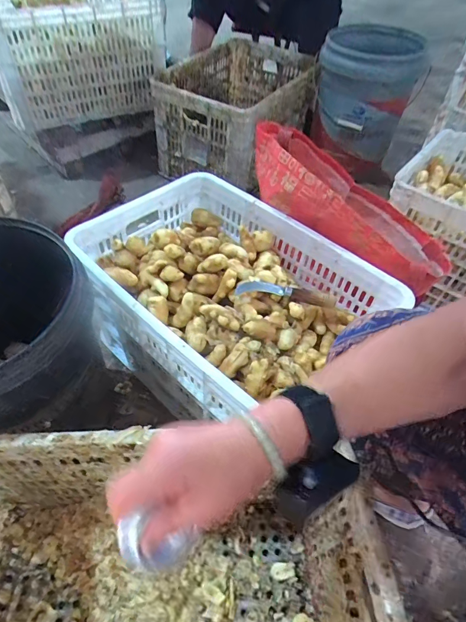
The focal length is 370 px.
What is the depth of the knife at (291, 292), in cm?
66.0
